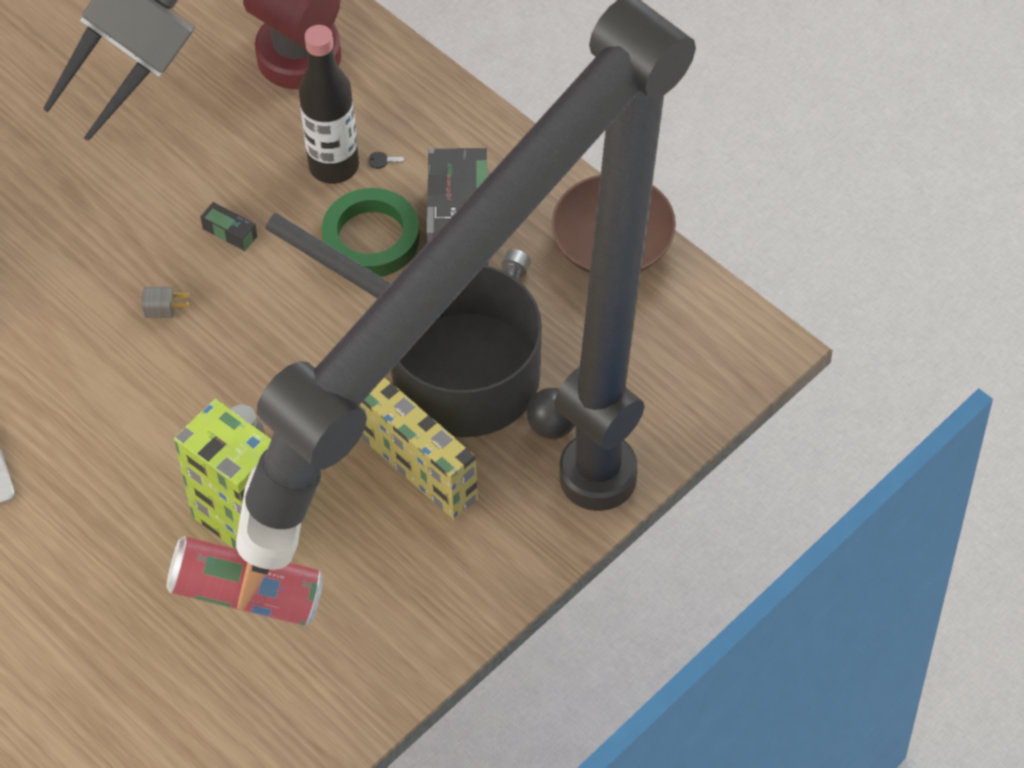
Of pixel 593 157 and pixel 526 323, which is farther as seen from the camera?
pixel 593 157

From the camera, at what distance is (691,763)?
9.366 feet

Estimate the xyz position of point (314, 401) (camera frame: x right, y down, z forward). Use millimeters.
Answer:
(-165, 15, 2268)

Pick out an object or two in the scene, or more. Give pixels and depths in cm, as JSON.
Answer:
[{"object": "charger", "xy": [161, 302], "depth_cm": 304.2}, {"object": "bottle", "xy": [327, 112], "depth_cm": 305.4}]

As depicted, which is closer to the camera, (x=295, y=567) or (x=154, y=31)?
(x=295, y=567)

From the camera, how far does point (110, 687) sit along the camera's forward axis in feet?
9.236

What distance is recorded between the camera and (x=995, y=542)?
3784mm

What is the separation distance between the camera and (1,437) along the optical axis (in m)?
2.984

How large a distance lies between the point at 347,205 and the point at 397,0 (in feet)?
4.237

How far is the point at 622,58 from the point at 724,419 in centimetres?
71.6

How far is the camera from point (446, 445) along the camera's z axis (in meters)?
2.860

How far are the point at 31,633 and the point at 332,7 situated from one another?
830 mm

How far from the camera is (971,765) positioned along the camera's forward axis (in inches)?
141.76

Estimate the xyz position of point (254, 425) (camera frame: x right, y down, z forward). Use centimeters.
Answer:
(-27.4, 4.4, 288.3)

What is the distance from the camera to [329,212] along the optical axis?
10.213ft

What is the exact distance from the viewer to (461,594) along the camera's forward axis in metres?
2.867

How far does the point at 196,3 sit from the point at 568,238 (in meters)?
0.584
